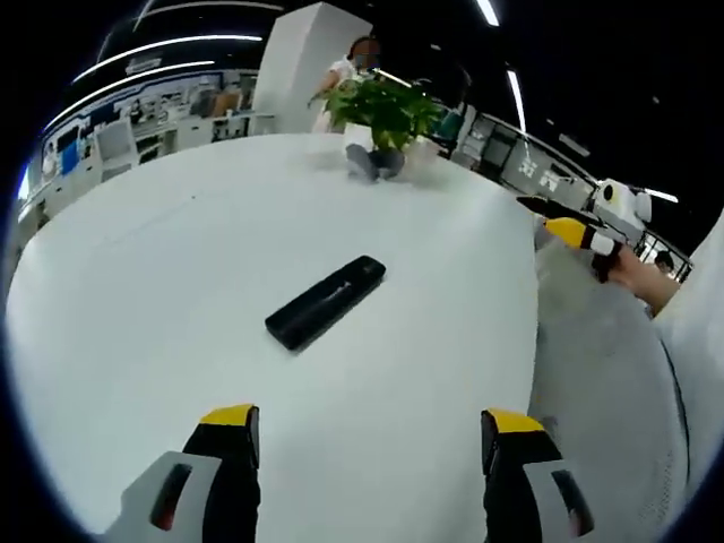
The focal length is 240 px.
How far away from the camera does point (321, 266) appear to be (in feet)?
0.909

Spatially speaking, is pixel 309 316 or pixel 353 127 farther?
pixel 353 127

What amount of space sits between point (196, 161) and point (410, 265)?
0.664 m

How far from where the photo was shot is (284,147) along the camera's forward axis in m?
0.663

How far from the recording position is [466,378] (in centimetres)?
21.2

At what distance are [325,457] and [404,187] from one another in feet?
1.982

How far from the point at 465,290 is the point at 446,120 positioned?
5.393ft

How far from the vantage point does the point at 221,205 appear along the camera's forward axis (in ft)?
1.064

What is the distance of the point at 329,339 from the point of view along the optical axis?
0.685ft

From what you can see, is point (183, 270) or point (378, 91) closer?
point (183, 270)

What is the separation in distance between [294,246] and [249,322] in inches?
5.09

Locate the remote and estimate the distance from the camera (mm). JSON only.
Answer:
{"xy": [327, 301], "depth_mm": 226}

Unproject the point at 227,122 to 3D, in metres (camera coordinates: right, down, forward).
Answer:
(-1.844, -2.120, 2.046)

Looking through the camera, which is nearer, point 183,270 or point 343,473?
point 343,473

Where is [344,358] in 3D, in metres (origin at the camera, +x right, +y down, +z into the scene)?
(-0.025, 0.058, 0.200)

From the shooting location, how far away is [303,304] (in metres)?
0.217

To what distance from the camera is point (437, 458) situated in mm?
149

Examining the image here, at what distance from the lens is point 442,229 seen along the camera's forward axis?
451 millimetres

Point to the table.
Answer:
(136, 341)
